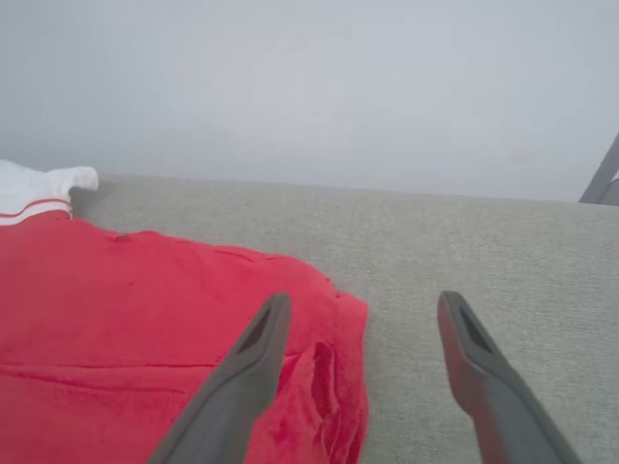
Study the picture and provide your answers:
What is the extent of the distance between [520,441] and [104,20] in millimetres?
524

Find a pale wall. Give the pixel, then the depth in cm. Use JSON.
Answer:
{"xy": [327, 70], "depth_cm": 41.4}

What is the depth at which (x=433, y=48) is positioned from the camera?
1.228 ft

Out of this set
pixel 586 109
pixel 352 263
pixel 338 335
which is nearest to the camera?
pixel 338 335

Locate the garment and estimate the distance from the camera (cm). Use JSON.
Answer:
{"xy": [69, 307], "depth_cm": 26.3}

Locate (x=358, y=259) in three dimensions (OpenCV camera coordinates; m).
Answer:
(0.038, 0.021, 0.278)

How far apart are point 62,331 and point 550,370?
1.013 feet

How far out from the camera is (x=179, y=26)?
16.31 inches

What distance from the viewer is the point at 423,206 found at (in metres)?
0.32

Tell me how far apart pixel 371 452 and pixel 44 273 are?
258 mm

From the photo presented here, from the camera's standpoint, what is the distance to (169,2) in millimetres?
398

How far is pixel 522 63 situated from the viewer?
365 millimetres

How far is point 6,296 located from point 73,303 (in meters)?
0.05

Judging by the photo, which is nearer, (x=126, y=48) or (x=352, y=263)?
(x=352, y=263)

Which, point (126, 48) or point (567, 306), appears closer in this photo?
point (567, 306)

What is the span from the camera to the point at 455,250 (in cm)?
27.6

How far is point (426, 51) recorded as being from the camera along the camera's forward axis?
378mm

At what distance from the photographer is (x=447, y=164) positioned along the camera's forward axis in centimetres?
46.3

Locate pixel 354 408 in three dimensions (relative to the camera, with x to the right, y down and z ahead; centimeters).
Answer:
(2.4, 9.6, 19.4)
